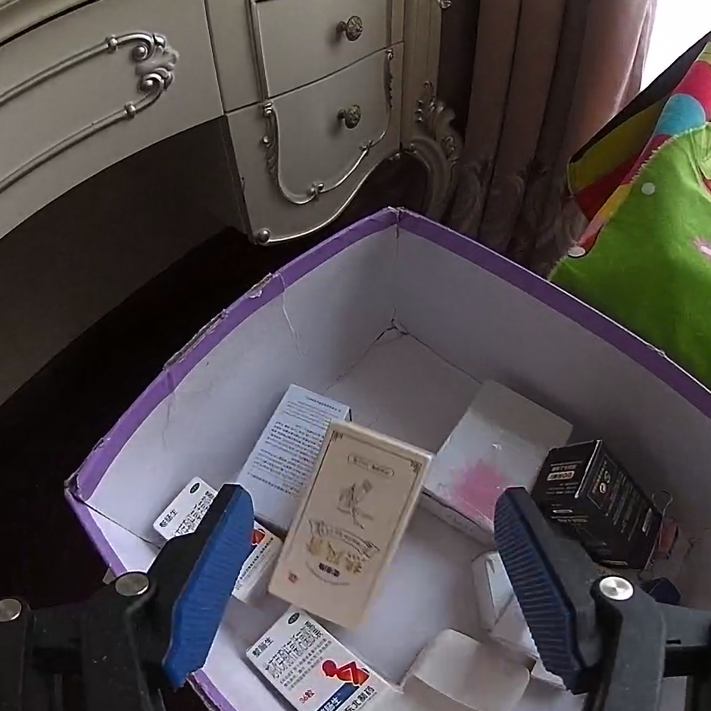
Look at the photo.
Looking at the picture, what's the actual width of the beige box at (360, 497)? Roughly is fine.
Looks like 53mm.
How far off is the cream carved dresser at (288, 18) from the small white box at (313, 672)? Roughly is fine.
Just about 490mm.
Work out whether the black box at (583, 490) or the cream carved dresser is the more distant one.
The cream carved dresser is the farther one.
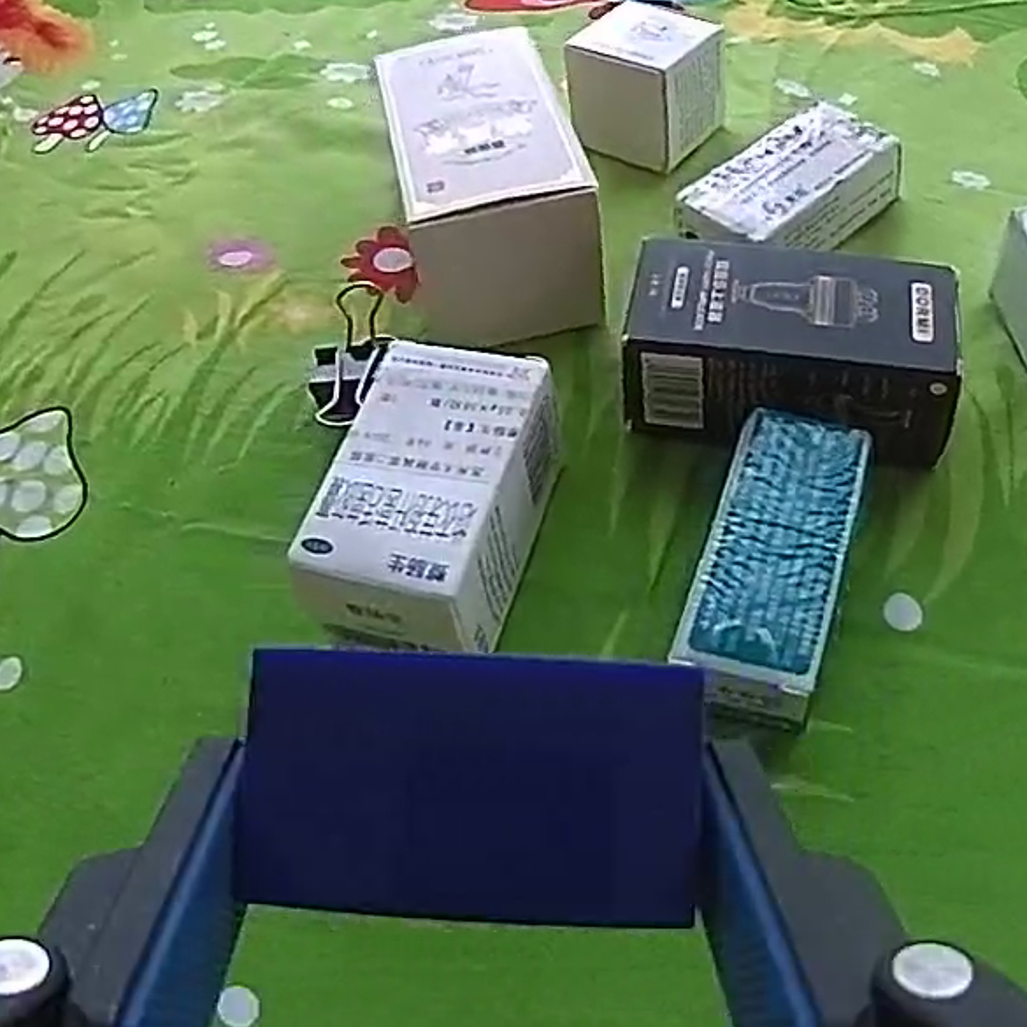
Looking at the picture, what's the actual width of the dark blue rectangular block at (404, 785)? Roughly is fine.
Looks like 26mm.
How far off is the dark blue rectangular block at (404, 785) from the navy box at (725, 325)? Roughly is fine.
Just about 177mm.
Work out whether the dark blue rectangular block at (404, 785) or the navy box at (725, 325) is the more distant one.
The navy box is the farther one.
